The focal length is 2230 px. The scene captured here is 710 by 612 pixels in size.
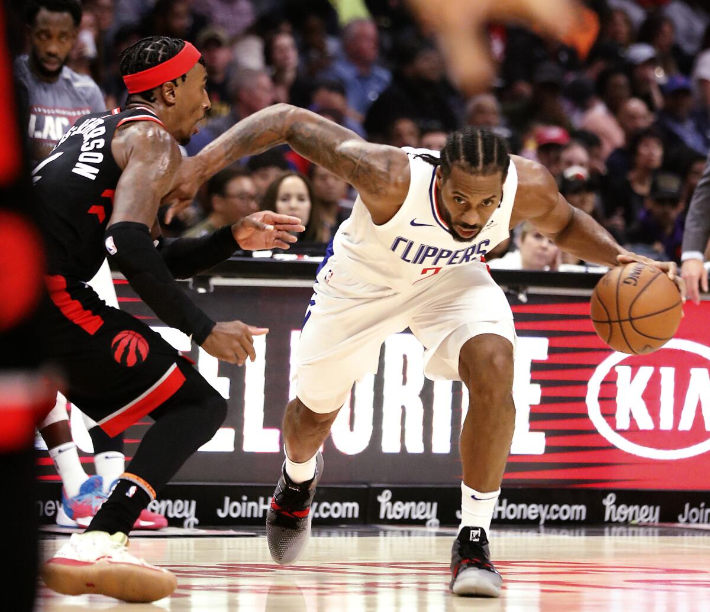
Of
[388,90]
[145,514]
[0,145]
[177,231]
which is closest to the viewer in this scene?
[0,145]

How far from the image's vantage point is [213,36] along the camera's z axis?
19.2 meters

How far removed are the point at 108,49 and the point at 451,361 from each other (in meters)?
11.0

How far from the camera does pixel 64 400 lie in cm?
1035

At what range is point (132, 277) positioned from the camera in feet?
21.6

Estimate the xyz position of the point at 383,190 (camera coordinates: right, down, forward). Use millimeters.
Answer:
(100, -414, 7973)

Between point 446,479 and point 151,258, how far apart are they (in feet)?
17.8

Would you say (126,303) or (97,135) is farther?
(126,303)

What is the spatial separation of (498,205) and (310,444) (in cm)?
187

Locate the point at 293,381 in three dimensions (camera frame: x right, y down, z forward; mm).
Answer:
(-260, 318, 9391)

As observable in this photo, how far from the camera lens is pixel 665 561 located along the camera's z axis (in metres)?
9.73

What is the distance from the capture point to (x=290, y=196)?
1345 centimetres

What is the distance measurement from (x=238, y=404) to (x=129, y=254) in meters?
4.72

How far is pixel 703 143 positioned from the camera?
23.7 metres

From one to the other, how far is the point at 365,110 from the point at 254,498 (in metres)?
10.4

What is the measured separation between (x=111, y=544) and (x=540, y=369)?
578 centimetres

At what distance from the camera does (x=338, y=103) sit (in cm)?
1912

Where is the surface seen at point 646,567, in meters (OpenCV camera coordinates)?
(1.20, 1.08, 9.23)

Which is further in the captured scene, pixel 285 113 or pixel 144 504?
pixel 285 113

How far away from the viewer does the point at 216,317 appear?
11328mm

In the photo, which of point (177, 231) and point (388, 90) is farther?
point (388, 90)

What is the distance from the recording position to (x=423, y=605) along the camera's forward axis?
6996 mm

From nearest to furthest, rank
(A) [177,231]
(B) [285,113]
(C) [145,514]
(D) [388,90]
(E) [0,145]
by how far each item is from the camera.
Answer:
(E) [0,145], (B) [285,113], (C) [145,514], (A) [177,231], (D) [388,90]
